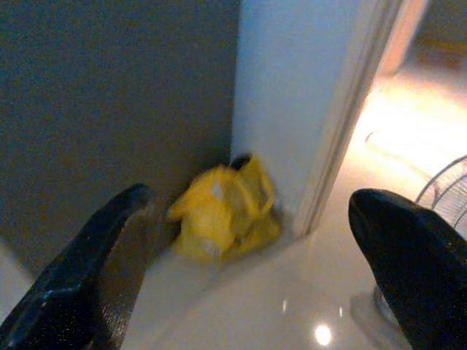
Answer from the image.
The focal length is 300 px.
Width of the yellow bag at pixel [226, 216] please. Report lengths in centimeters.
Roughly 27.1 centimeters.
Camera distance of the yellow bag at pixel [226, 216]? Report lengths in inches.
The camera is 29.6 inches from the yellow bag at pixel [226, 216].
